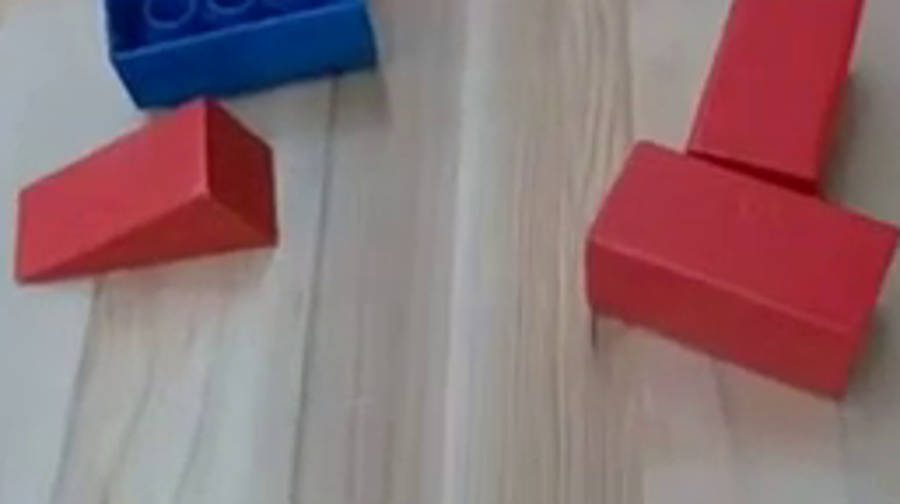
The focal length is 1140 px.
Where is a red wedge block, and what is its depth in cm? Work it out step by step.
Location: (166, 197)
Endpoints: (19, 209), (271, 167)
Span in pixels = sqrt((271 - 19)**2 + (209 - 167)**2) = 255 px
Actual span ~ 6.4 cm
Distance from the camera = focal length * actual span / span in pixels = 1140 * 6.4 / 255 = 28.6 cm
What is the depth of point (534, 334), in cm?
26.3
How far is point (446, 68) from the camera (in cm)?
29.9
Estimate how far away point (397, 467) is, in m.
0.251
